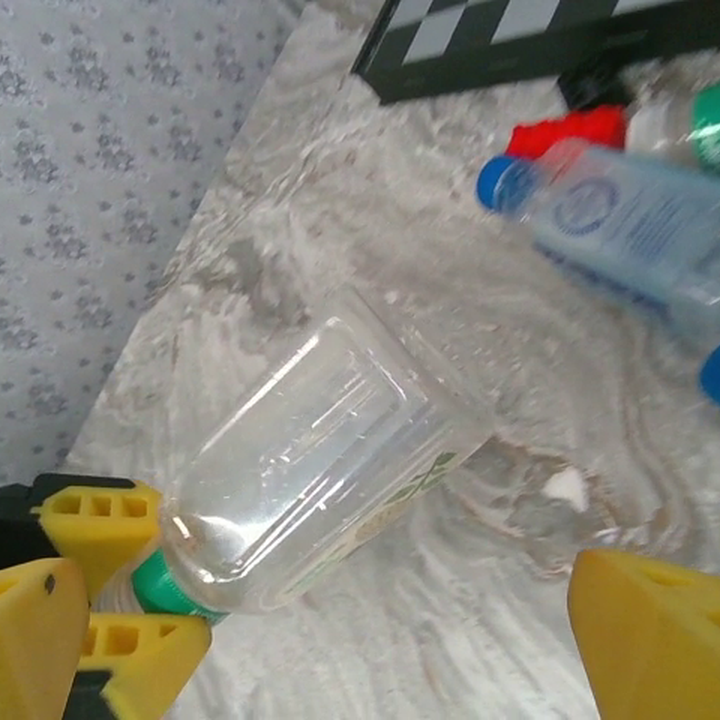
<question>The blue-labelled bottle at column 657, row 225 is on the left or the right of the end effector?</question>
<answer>Right.</answer>
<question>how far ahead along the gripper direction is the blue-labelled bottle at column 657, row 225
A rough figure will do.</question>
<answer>Roughly 6 inches.</answer>
